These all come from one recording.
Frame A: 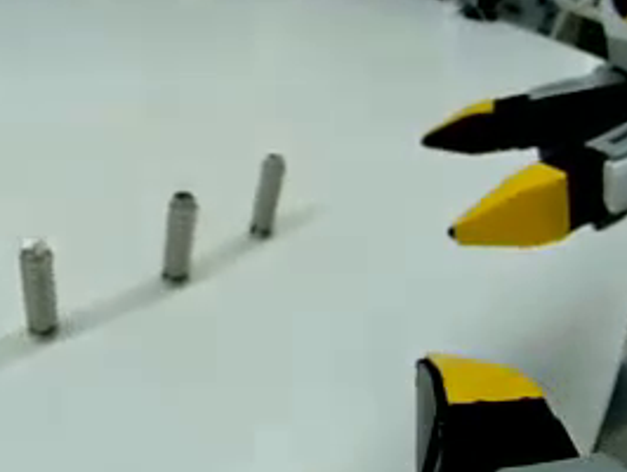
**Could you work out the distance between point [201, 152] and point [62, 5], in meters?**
Around 0.60 m.

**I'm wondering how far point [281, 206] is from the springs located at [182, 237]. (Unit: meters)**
Around 0.12 m.

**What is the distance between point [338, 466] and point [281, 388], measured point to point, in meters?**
Around 0.05 m.

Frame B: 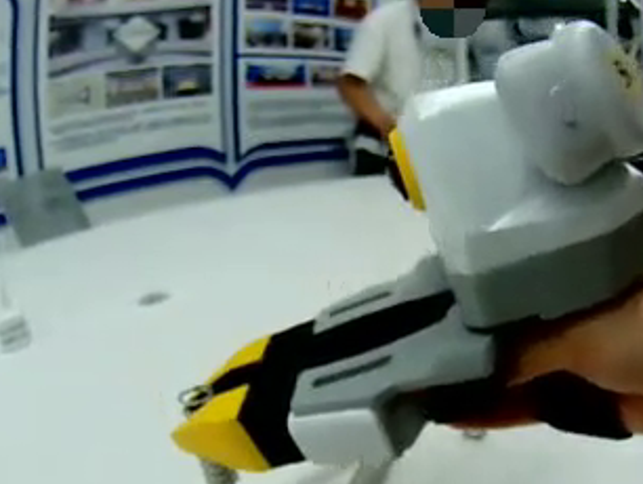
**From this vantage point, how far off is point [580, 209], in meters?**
Around 0.09 m.

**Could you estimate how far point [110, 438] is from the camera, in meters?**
Around 0.26 m.

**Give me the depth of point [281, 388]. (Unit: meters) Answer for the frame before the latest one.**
Around 0.24 m.

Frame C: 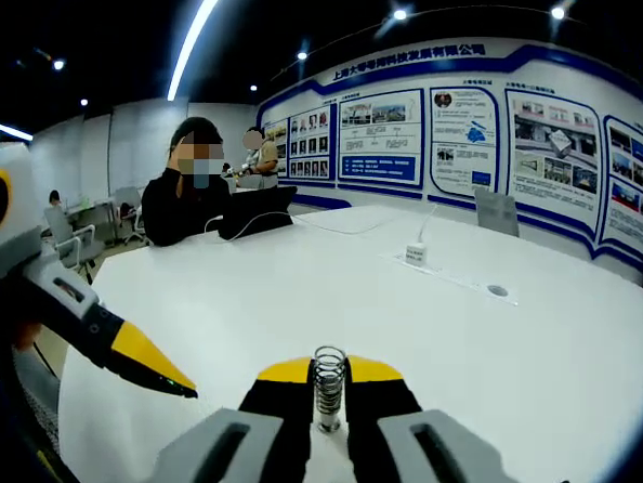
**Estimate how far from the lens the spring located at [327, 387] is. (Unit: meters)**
Around 0.10 m.

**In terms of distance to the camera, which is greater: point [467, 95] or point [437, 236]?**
Point [467, 95].

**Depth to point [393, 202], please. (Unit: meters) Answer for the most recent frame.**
Around 2.40 m.

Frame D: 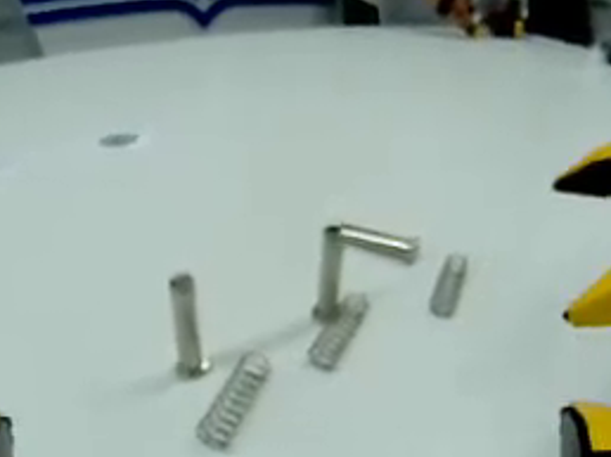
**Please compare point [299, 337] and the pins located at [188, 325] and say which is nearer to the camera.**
The pins located at [188, 325].

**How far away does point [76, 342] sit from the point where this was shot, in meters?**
Around 0.26 m.

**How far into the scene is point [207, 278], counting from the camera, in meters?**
Around 0.32 m.

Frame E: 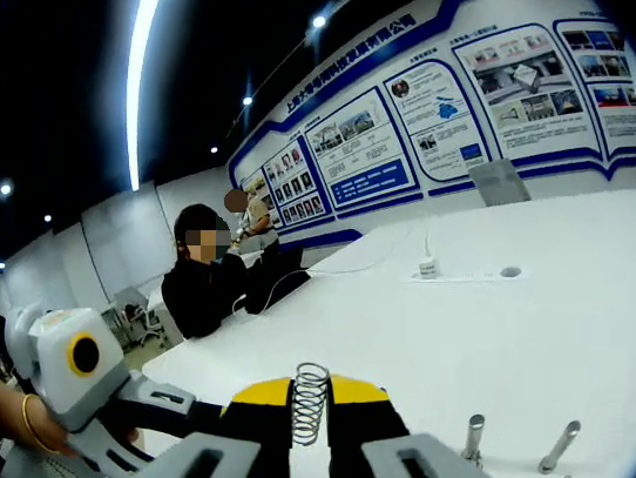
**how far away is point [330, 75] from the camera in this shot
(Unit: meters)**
Around 2.30 m.

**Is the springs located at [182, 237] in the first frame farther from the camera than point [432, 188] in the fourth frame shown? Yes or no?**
No.

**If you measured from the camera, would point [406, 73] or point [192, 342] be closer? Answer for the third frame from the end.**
Point [192, 342].

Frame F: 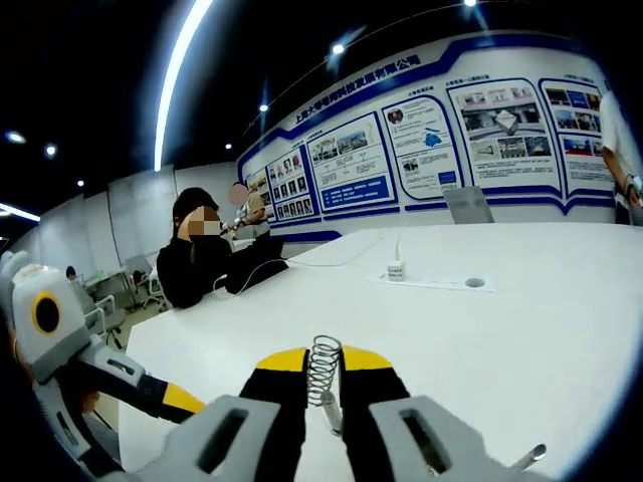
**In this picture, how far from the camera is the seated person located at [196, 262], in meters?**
Around 0.60 m.

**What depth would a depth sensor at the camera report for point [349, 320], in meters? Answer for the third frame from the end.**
Around 0.29 m.

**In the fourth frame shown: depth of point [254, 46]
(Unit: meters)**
Around 1.03 m.

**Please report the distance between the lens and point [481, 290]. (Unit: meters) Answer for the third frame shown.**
Around 0.30 m.

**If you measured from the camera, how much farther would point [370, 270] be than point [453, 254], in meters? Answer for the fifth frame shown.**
Around 0.12 m.

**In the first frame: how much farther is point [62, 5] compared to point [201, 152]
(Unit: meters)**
Around 0.34 m.

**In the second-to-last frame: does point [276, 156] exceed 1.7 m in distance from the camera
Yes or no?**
Yes.

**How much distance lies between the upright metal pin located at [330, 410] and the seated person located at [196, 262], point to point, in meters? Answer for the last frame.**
Around 0.65 m.

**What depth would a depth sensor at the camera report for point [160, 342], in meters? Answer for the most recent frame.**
Around 0.33 m.

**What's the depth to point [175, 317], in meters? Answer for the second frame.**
Around 0.44 m.

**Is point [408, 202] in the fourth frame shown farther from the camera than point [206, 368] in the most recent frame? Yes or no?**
Yes.

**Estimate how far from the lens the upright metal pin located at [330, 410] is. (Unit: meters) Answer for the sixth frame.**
Around 0.13 m.

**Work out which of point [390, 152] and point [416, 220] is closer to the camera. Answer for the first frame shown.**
Point [416, 220].

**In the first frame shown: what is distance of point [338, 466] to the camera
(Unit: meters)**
Around 0.22 m.

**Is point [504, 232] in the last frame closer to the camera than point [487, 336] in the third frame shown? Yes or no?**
No.

